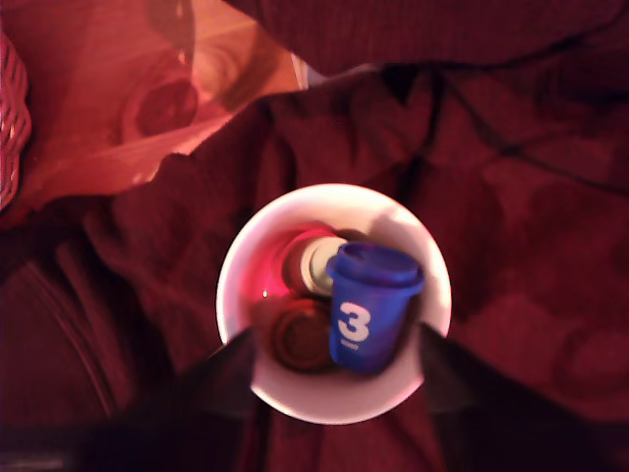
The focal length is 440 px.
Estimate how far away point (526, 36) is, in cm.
16.6
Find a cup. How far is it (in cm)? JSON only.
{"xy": [376, 279], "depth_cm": 15.3}
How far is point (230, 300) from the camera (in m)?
0.15
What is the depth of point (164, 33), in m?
0.25
